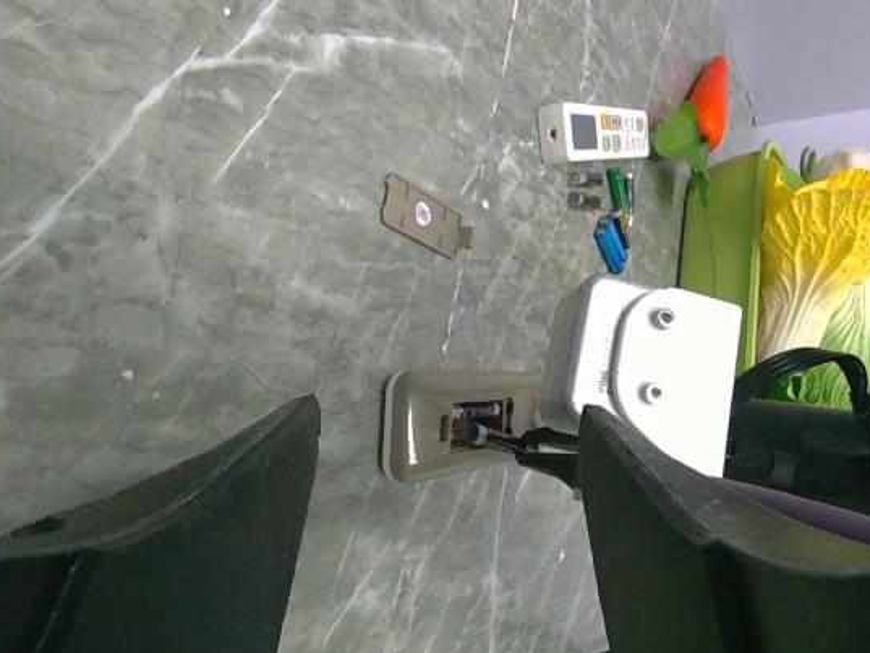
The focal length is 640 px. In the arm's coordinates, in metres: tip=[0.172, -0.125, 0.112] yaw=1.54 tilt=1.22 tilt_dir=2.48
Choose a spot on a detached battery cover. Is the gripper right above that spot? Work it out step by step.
Detached battery cover: at (425, 216)
Going straight down, the gripper lands at: (185, 389)
Error right in the image ≈ 0.119 m
Error up in the image ≈ 0.075 m
Image right, in the arm's axes = (cos(yaw), sin(yaw)) = (cos(1.54), sin(1.54)) = (0.031, 1.000)
Image up, in the arm's axes = (-sin(yaw), cos(yaw)) = (-1.000, 0.031)
Move = error right × image right + error up × image up = 0.119 × (0.031, 1.000) + 0.075 × (-1.000, 0.031) = (-0.071, 0.121) m
Target = tip + move = (0.172, -0.125) + (-0.071, 0.121) = (0.101, -0.004) m
Distance to move = √((-0.071)² + 0.121²) = 0.140 m
Lined up (within 0.02 m)? 0.140 ≥ 0.02, so no
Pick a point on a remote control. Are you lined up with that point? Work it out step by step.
Remote control: at (428, 430)
Going straight down, the gripper lands at: (185, 389)
Error right in the image ≈ 0.099 m
Error up in the image ≈ -0.023 m
Image right, in the arm's axes = (cos(yaw), sin(yaw)) = (cos(1.54), sin(1.54)) = (0.031, 1.000)
Image up, in the arm's axes = (-sin(yaw), cos(yaw)) = (-1.000, 0.031)
Move = error right × image right + error up × image up = 0.099 × (0.031, 1.000) + (-0.023) × (-1.000, 0.031) = (0.026, 0.098) m
Target = tip + move = (0.172, -0.125) + (0.026, 0.098) = (0.198, -0.027) m
Distance to move = √(0.026² + 0.098²) = 0.101 m
Lined up (within 0.02 m)? 0.101 ≥ 0.02, so no
